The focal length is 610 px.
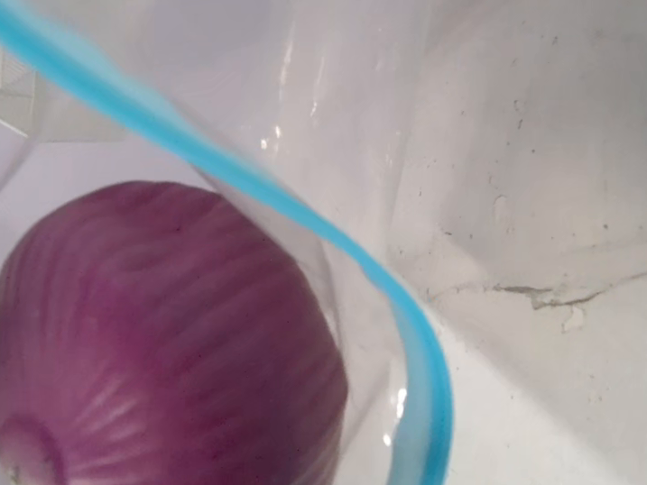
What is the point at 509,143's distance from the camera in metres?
0.232

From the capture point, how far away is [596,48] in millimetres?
192

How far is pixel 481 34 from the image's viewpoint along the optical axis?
253 millimetres

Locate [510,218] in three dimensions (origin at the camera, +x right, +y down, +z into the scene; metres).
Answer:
(0.071, -0.009, 0.228)

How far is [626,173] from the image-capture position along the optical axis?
178 millimetres

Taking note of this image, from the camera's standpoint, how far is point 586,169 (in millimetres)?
193

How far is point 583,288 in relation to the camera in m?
0.192

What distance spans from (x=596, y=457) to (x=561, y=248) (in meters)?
0.062

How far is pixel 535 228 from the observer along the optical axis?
21.4 centimetres

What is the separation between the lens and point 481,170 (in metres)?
0.248

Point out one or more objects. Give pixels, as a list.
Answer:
- purple onion [164, 389]

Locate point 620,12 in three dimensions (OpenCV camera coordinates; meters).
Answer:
(0.093, -0.067, 0.184)
